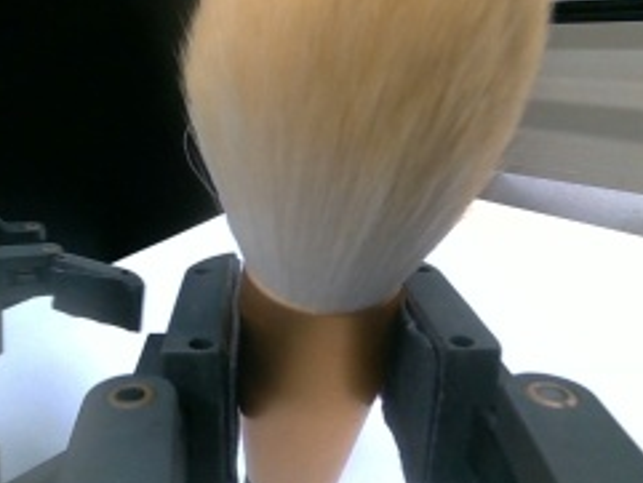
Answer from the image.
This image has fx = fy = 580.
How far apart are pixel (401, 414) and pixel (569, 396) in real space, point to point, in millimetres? 25
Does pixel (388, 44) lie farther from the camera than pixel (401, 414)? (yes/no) no
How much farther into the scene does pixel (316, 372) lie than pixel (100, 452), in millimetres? 33
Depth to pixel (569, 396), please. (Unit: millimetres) 74
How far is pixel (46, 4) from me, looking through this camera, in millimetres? 1145
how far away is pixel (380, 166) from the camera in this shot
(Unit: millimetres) 65
